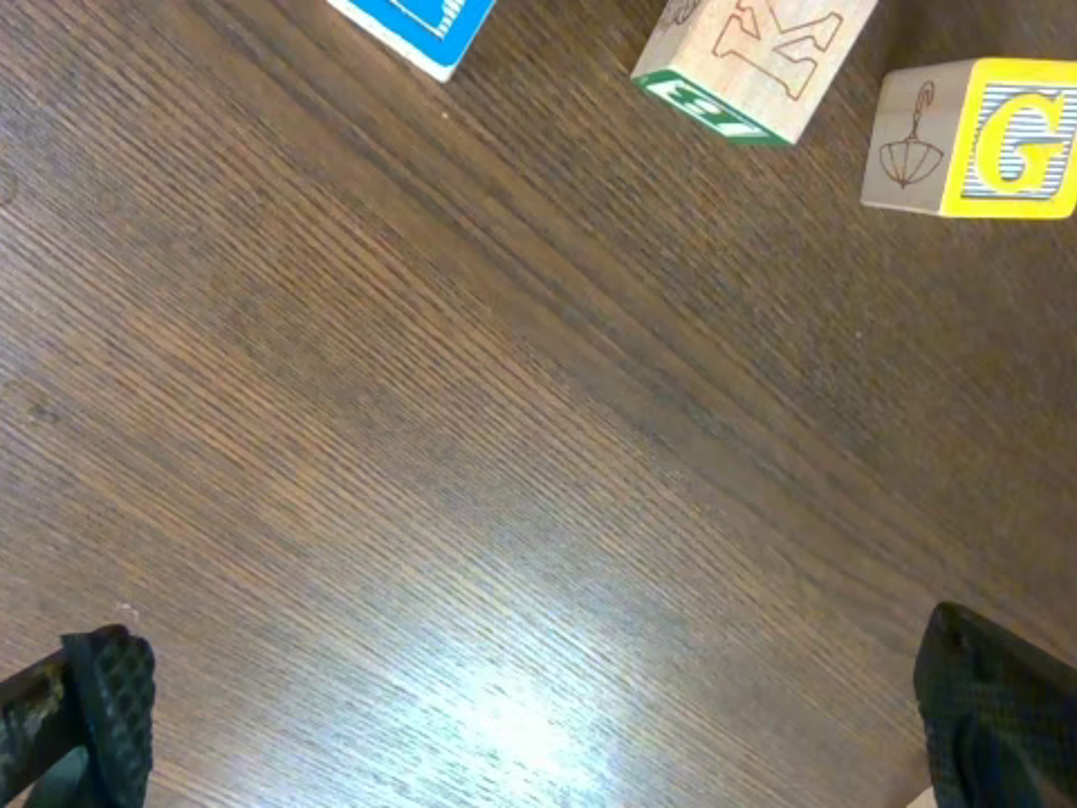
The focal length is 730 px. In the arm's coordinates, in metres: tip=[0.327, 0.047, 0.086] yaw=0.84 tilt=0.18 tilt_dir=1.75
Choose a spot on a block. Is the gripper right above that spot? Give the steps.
Block: pixel (988, 122)
Going straight down, the gripper lands at: (468, 420)
Offset right in the picture ≈ 0.103 m
Offset up in the picture ≈ 0.072 m
Picture right, in the arm's axes = (cos(yaw), sin(yaw)) = (cos(0.84), sin(0.84)) = (0.667, 0.745)
Picture up, in the arm's axes = (-sin(yaw), cos(yaw)) = (-0.745, 0.667)
Move = offset right * picture right + offset up * picture up = 0.103 * (0.667, 0.745) + 0.072 * (-0.745, 0.667) = (0.015, 0.125) m
New position = tip + move = (0.327, 0.047) + (0.015, 0.125) = (0.342, 0.172) m
Distance to move = sqrt(0.015^2 + 0.125^2) = 0.126 m
Lined up (within 0.02 m)? 0.126 >= 0.02, so no
